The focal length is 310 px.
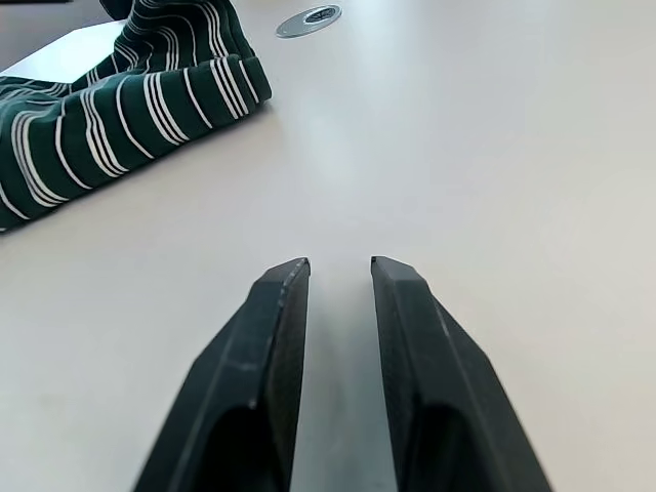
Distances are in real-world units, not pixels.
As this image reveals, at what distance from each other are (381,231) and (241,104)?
0.139 metres

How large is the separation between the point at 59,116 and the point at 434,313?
246 millimetres

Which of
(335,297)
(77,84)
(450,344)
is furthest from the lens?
(77,84)

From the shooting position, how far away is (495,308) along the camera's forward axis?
0.101 m

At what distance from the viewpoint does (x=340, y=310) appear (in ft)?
0.354

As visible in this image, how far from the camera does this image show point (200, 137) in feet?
0.724

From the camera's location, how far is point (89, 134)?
19.2 centimetres

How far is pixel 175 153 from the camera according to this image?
0.717ft

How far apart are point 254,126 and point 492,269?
0.177 meters

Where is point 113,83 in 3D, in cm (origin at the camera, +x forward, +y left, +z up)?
(19.1, 13.5, 11.0)

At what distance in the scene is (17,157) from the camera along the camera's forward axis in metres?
0.186

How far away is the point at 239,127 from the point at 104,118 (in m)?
0.080

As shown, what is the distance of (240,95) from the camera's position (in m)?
0.198

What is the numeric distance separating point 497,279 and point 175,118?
20.4cm

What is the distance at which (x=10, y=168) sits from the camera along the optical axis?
187 millimetres

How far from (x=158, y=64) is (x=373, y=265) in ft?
0.897

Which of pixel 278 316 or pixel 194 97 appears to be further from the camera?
pixel 194 97

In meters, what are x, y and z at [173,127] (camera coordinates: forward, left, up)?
(0.200, 0.102, 0.086)

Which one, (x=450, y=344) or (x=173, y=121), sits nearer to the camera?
(x=450, y=344)

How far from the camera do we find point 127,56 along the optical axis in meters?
0.264

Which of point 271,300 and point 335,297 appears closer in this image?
point 271,300

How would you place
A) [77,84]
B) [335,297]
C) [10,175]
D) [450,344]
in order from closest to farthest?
[450,344] < [335,297] < [10,175] < [77,84]

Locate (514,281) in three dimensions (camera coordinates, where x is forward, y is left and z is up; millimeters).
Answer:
(106, -62, -6)
